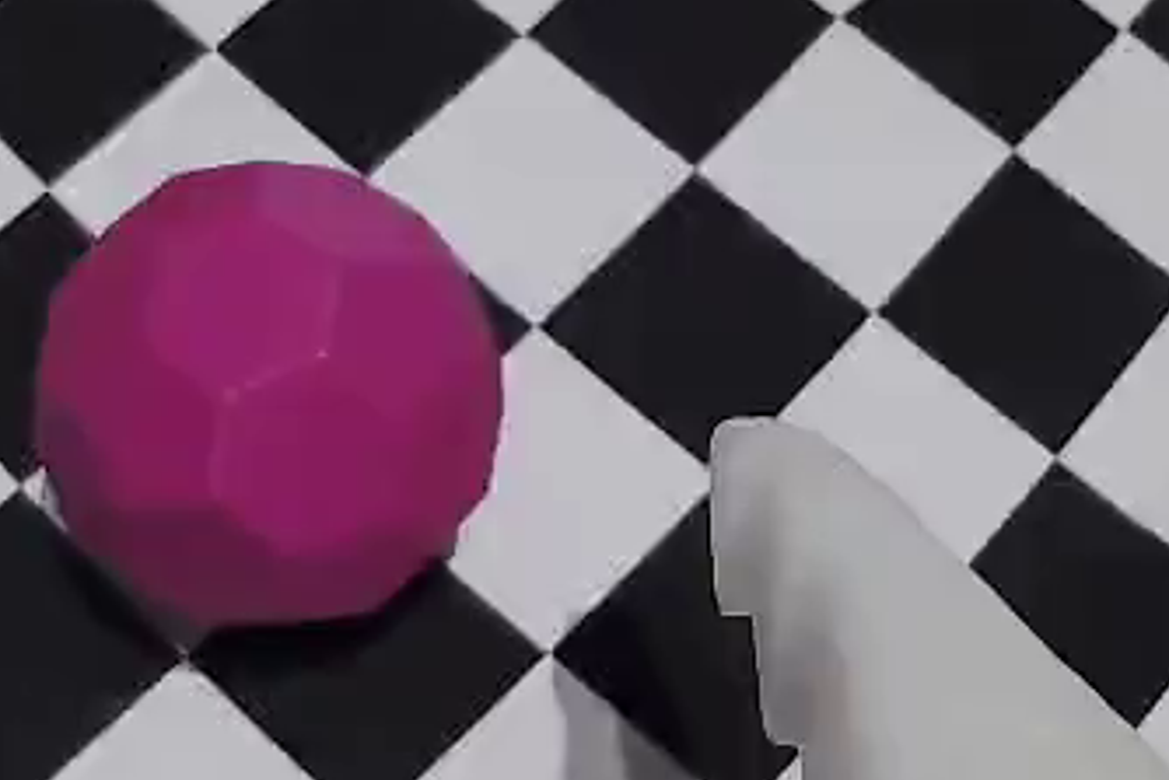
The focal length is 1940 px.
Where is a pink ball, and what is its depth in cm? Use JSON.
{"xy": [267, 358], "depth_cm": 12.3}
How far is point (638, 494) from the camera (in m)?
0.15
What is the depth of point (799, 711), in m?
0.10
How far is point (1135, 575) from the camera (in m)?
0.15
